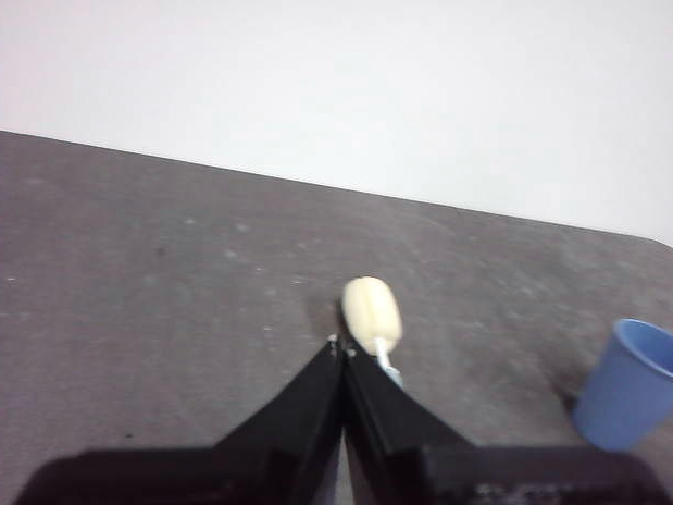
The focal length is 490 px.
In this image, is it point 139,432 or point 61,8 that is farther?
point 61,8

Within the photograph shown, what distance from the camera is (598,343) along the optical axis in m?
0.64

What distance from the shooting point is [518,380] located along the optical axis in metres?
0.52

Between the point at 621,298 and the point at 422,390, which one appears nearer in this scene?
the point at 422,390

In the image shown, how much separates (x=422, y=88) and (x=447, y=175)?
6.68 inches

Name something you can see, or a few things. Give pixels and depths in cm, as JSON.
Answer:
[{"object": "brush", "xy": [372, 316], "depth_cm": 48.0}]

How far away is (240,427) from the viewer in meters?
0.09

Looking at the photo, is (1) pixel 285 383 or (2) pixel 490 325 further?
(2) pixel 490 325

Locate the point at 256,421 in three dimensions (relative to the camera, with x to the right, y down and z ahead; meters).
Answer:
(-0.014, 0.030, 0.087)

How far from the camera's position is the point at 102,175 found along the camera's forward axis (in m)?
0.66

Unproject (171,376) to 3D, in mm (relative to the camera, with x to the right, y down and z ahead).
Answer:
(-131, 98, 393)

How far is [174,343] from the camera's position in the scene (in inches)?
16.76

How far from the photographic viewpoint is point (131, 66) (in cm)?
68.1

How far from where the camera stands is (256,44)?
2.299ft

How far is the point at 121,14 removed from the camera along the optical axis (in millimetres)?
645

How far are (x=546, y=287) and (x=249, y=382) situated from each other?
506mm

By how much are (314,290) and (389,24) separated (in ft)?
1.39

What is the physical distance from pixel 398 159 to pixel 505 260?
246 millimetres
